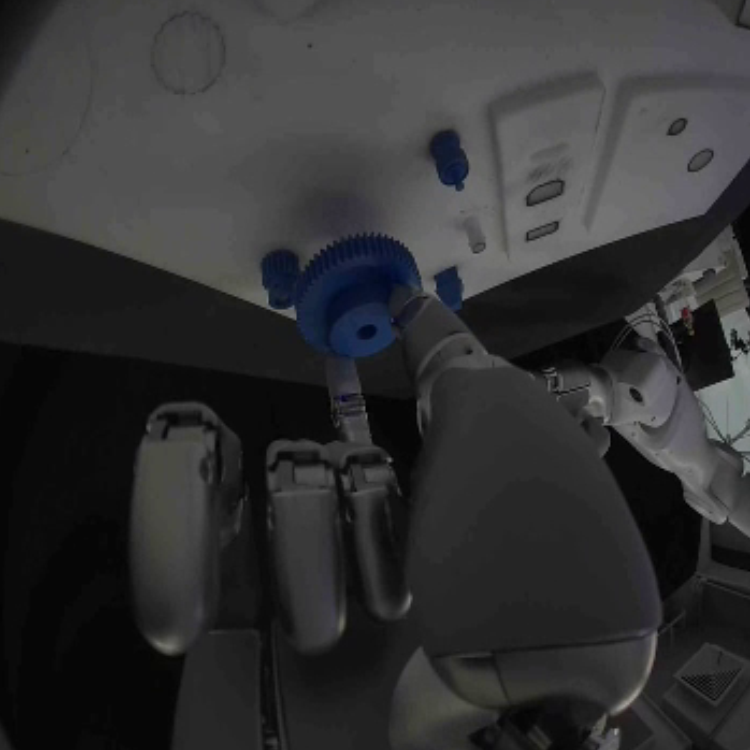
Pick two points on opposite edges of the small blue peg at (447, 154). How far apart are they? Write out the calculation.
True size ≈ 2.3 cm
Edge pixels: (439, 132), (461, 189)
Size in the image = √((461 - 439)² + (189 - 132)²) = 61 px
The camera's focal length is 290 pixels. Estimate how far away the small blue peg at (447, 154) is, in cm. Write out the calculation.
Distance from the camera = focal length × true size / size in the image = 290 × 2.3 / 61 = 10.9 cm
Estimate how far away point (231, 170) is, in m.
0.082
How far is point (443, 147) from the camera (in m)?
0.100
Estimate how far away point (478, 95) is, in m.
0.086
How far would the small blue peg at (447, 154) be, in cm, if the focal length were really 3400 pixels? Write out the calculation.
Distance from the camera = focal length × true size / size in the image = 3400 × 2.3 / 61 = 128.2 cm
